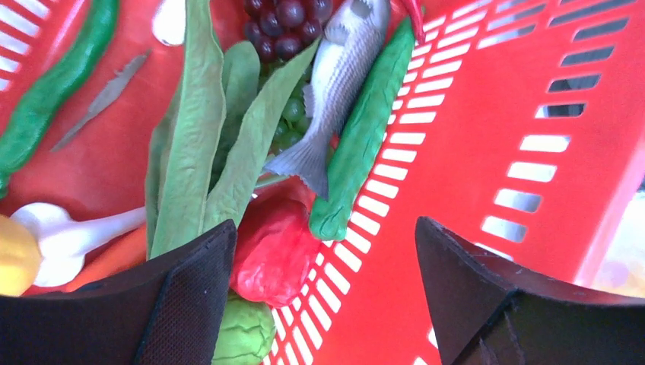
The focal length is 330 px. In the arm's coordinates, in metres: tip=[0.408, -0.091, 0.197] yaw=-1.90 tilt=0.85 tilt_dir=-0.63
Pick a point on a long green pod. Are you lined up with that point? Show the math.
Long green pod: at (361, 138)
Spot straight below the gripper: (273, 192)
Offset right in the image ≈ 0.067 m
Offset up in the image ≈ 0.046 m
Image right, in the arm's axes = (cos(yaw), sin(yaw)) = (cos(-1.90), sin(-1.90)) = (-0.323, -0.946)
Image up, in the arm's axes = (-sin(yaw), cos(yaw)) = (0.946, -0.323)
Move = offset right × image right + offset up × image up = 0.067 × (-0.323, -0.946) + 0.046 × (0.946, -0.323) = (0.022, -0.078) m
Target = tip + move = (0.408, -0.091) + (0.022, -0.078) = (0.430, -0.169) m
Length of the move = √(0.022² + (-0.078)²) = 0.081 m
Lined up (within 0.02 m)? 0.081 ≥ 0.02, so no
